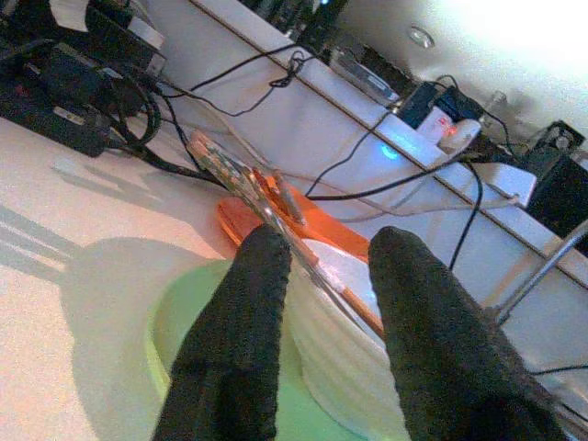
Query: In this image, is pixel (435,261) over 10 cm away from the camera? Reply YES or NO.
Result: NO.
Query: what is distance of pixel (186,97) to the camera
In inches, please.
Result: 23.3 in.
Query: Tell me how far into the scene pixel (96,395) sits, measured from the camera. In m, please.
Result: 0.144 m.
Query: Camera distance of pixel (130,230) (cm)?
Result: 26.8 cm.
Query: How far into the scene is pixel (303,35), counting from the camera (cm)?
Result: 59.9 cm.
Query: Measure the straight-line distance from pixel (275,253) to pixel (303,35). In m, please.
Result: 0.591 m.
